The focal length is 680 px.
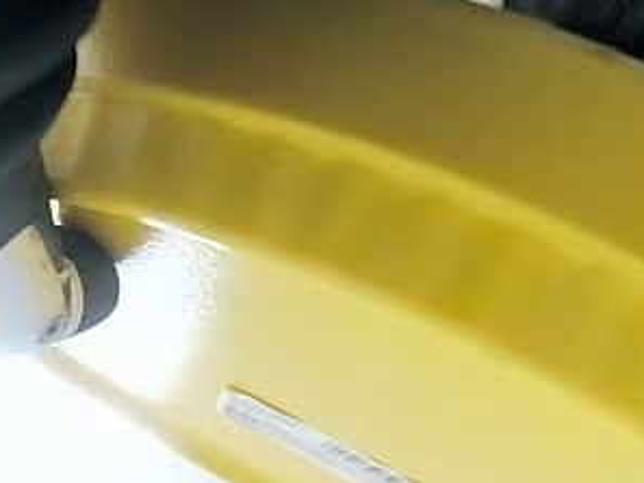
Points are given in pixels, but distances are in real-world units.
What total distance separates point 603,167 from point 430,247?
0.021 m

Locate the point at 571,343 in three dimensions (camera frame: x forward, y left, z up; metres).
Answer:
(0.080, -0.027, -0.011)

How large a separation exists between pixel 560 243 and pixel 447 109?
0.78 inches

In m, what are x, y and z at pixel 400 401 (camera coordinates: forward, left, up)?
(0.141, -0.015, -0.032)

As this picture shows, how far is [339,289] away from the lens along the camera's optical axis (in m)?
0.085

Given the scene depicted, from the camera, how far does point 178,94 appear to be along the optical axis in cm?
9.0

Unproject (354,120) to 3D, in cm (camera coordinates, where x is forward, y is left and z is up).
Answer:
(8.3, -0.4, 1.5)

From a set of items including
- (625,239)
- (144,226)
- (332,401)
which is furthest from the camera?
(332,401)

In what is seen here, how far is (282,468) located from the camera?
214 mm

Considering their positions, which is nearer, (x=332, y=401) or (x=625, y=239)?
(x=625, y=239)

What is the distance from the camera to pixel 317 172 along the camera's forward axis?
0.084m

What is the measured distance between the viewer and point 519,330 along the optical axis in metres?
0.080

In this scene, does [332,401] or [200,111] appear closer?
[200,111]

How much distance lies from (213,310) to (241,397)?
0.147 ft

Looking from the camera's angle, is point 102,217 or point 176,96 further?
point 102,217

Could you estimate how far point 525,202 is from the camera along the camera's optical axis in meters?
0.079

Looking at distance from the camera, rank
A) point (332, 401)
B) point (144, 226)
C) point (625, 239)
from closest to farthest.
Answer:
point (625, 239) → point (144, 226) → point (332, 401)

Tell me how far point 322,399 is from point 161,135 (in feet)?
0.276

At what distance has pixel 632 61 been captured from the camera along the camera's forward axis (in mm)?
89

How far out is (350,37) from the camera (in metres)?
0.087

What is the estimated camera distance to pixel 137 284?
0.138 metres

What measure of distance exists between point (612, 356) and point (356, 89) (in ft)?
0.137
